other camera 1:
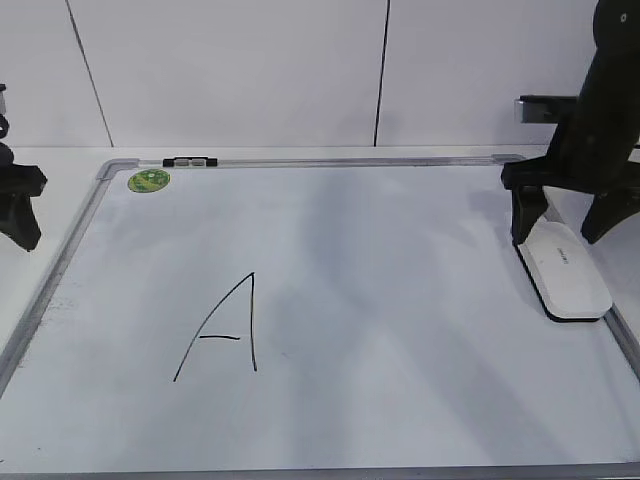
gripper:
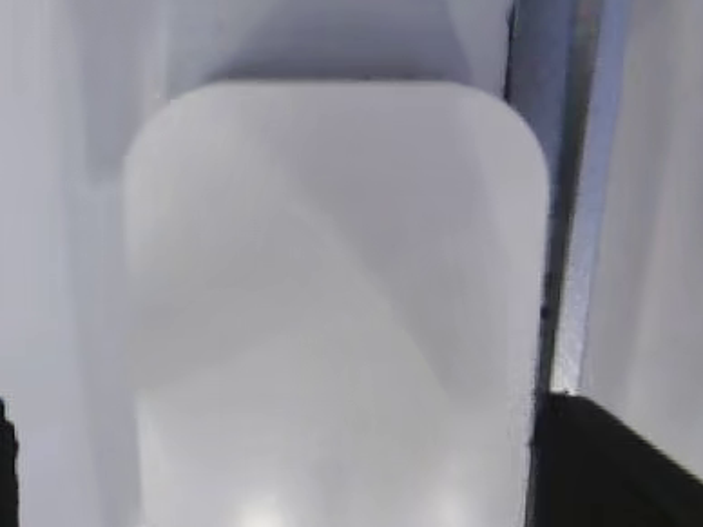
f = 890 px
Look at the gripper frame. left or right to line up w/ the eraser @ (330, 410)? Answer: right
